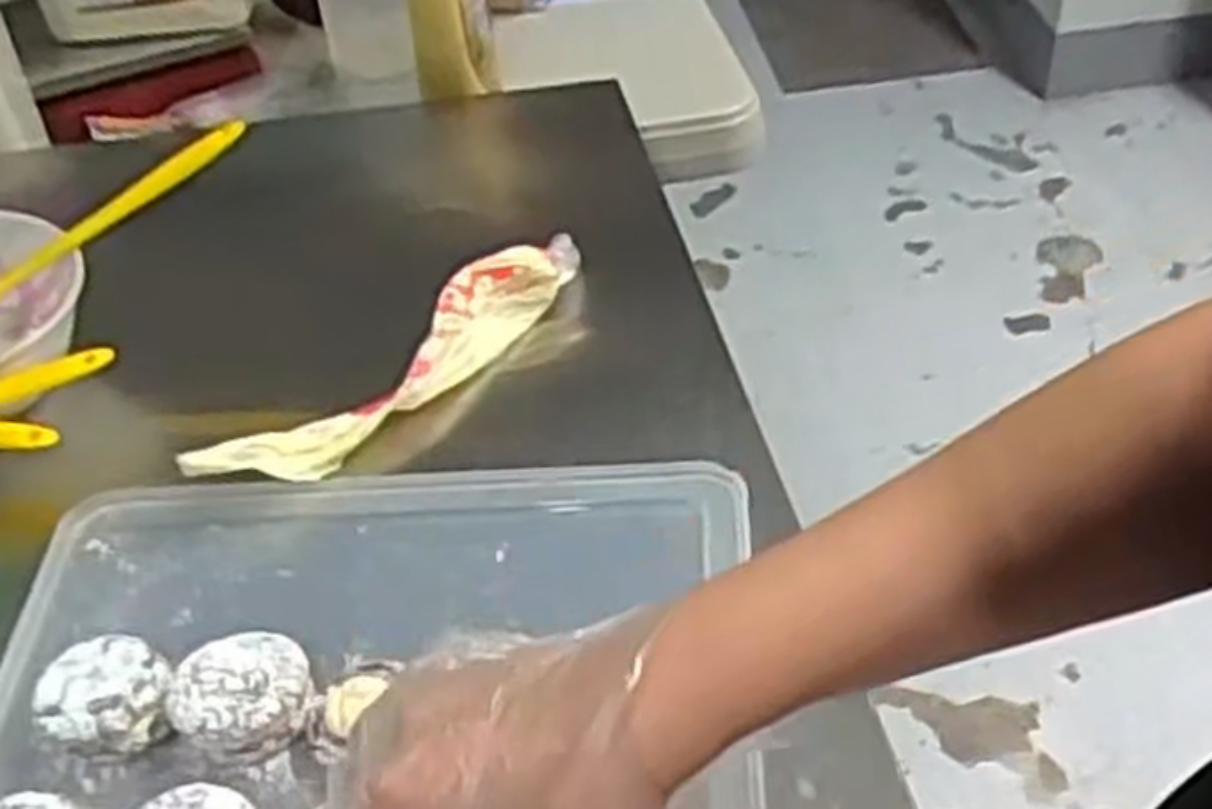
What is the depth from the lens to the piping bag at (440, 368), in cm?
62.9
